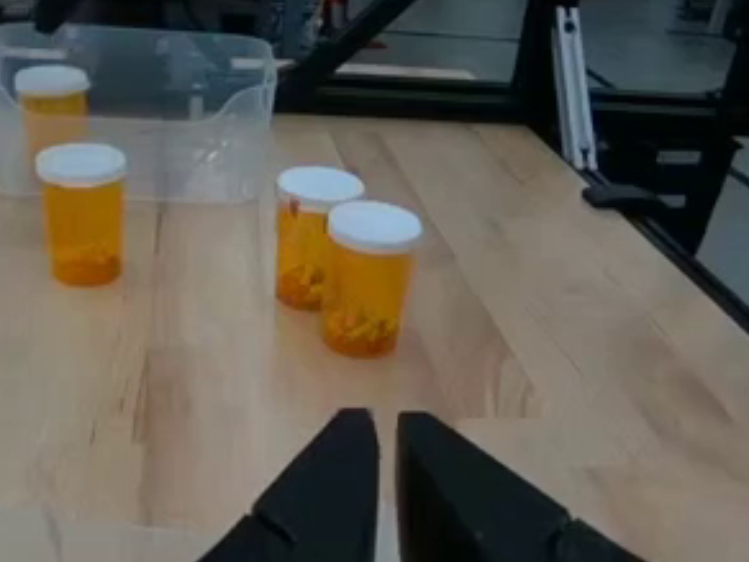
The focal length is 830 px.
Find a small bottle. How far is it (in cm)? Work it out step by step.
Location: (311, 188)
Endpoints: (317, 309), (321, 168)
Size in the image = sqrt((321 - 317)**2 + (309 - 168)**2) = 141 px
Actual size ~ 7.6 cm
Depth = focal length * actual size / size in the image = 830 * 7.6 / 141 = 44.7 cm
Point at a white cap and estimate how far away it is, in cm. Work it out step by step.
Location: (370, 227)
Endpoints: (329, 227), (421, 227)
Size in the image = 421 - 329 = 92 px
Actual size ~ 4.4 cm
Depth = focal length * actual size / size in the image = 830 * 4.4 / 92 = 39.7 cm
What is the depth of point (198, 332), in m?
0.43
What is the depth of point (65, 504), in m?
0.32
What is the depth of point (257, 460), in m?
0.35
